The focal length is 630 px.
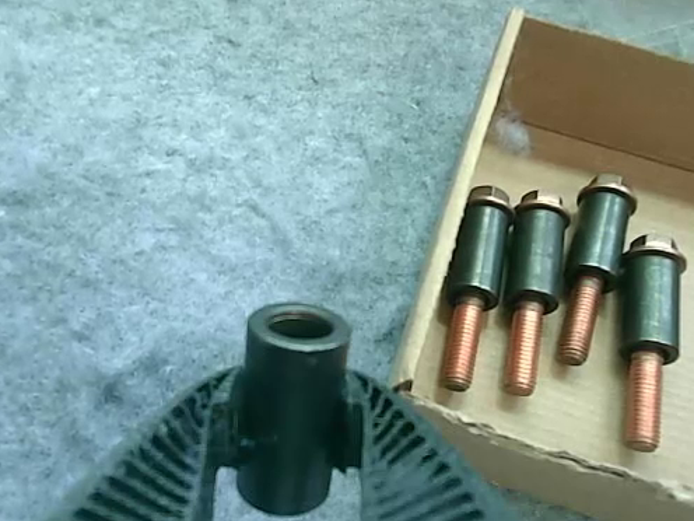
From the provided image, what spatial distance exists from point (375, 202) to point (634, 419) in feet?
0.372

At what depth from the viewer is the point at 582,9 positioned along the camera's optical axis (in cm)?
31.4

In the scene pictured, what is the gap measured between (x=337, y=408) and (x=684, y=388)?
14.7 centimetres

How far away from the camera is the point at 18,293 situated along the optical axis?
0.207 metres

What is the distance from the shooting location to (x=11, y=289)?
8.16 inches

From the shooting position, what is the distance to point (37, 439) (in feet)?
0.604

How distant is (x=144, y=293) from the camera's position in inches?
8.30

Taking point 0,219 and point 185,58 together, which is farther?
point 185,58

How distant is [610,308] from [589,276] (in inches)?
0.62

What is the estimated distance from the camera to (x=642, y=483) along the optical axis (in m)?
0.149

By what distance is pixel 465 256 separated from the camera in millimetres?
213

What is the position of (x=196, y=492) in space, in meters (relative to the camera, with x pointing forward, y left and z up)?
(0.091, 0.022, -0.034)

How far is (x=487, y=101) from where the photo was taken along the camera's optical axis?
203mm

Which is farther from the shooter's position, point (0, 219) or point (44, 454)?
point (0, 219)

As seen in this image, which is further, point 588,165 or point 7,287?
point 588,165

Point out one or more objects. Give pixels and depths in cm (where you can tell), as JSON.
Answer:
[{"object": "black sleeve", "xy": [293, 399], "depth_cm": 11.2}, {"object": "cardboard box", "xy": [519, 55]}]

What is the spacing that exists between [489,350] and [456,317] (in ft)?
0.055

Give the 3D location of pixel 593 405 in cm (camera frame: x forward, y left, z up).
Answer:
(20.6, -7.9, -4.6)
